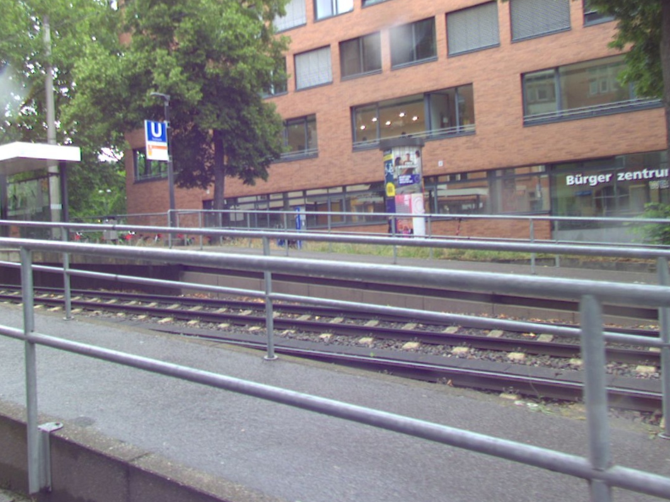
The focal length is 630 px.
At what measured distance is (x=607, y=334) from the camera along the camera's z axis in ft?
29.7

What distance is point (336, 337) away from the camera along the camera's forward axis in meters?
9.20

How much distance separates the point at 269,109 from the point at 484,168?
958cm

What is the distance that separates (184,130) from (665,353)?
2041 centimetres

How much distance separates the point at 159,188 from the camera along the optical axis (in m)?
38.0

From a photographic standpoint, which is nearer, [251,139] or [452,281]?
[452,281]

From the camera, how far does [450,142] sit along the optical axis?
2889cm

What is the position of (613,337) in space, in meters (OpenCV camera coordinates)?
(3.64, 1.11, 9.08)

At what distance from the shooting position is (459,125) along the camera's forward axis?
94.5 feet

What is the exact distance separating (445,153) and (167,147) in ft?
51.3

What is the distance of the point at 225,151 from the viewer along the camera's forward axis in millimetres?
24697

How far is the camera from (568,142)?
26.6m

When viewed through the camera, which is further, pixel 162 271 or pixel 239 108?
pixel 239 108

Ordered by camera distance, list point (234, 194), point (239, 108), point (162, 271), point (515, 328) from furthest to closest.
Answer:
1. point (234, 194)
2. point (239, 108)
3. point (162, 271)
4. point (515, 328)

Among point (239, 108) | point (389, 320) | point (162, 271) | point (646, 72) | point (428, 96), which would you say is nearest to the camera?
point (389, 320)

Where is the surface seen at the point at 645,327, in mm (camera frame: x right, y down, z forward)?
(4383, 1064, 9841)

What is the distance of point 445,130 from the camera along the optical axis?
28.9 m

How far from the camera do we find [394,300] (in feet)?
38.5

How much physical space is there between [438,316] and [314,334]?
2.10 m

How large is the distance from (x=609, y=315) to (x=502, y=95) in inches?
759

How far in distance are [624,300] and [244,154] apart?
51.5 feet

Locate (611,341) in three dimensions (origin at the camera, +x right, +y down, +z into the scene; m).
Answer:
(3.53, 1.13, 8.88)

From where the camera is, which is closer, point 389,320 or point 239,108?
point 389,320
